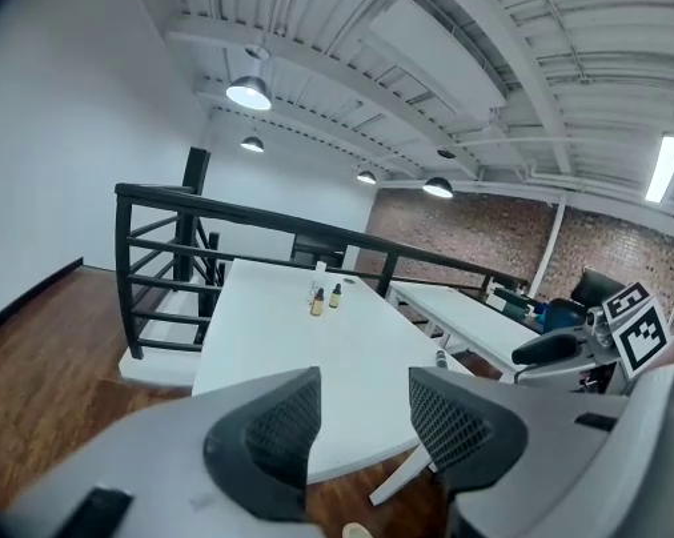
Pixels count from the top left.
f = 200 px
is the camera less than 7 m away from the point at (x=285, y=155)
yes
is the camera less than 3 m away from the point at (x=392, y=144)
no
is the camera less than 0.3 m away from the standing bottles at (x=317, y=304)
no
is the camera less than 0.5 m away from the point at (x=392, y=247)
no
is the camera less than 9.4 m away from the point at (x=408, y=274)
yes
